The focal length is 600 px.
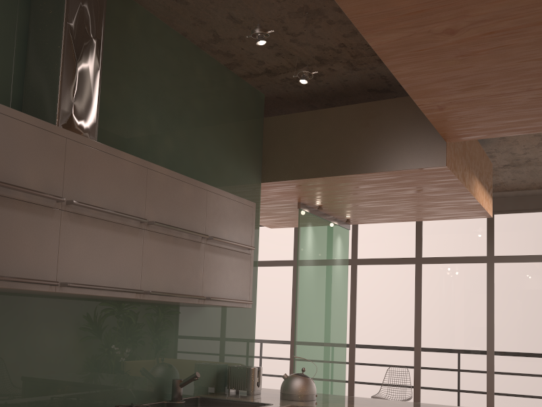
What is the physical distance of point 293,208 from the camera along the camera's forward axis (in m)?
6.18

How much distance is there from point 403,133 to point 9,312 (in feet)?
9.99

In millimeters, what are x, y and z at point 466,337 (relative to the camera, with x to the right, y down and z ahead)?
(2756, 1883, 8223)

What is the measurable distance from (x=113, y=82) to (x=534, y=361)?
6676 mm

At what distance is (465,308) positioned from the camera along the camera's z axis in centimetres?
831

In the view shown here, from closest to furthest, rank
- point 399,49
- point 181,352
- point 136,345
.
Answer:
point 399,49, point 136,345, point 181,352

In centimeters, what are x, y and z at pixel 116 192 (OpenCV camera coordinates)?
(-78, -5, 305)

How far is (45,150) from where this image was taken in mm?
2682

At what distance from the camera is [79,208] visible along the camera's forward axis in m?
2.82

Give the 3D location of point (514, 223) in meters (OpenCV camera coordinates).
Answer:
(3.39, 0.28, 8.23)

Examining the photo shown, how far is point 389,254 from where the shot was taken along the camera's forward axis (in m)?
9.02

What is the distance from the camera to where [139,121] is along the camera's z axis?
3.82 meters

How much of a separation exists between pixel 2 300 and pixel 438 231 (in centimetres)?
697

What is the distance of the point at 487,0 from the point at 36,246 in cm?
217

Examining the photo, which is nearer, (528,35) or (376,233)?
(528,35)

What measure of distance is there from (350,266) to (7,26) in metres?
6.99

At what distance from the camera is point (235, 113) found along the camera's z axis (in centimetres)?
485

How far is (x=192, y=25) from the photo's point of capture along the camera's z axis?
4.16m

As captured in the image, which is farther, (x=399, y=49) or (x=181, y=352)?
(x=181, y=352)

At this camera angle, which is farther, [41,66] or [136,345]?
[136,345]

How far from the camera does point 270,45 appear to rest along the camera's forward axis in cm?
438

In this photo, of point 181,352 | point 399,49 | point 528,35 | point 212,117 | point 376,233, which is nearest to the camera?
point 528,35

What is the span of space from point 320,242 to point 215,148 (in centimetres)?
207
